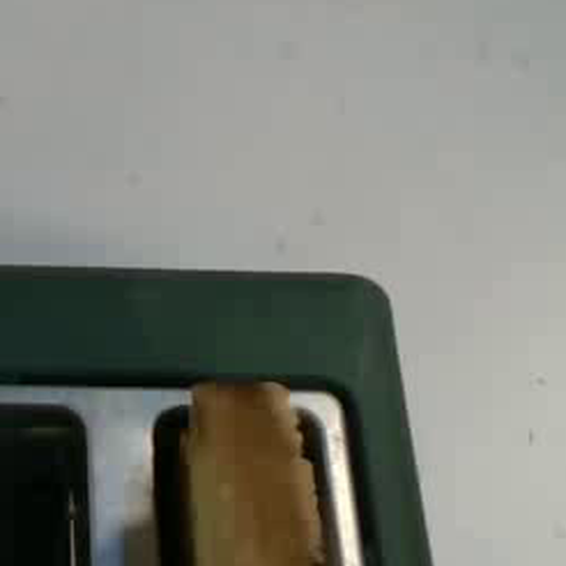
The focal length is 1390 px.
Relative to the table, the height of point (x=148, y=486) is 0.159 m.
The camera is 0.404 m above the table.
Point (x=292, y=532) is 0.212 m above the table.
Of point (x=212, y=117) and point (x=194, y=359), point (x=212, y=117) is lower.
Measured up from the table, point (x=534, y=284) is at 0.000 m.
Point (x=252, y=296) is 0.161 m above the table.
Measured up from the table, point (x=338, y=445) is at 0.161 m.
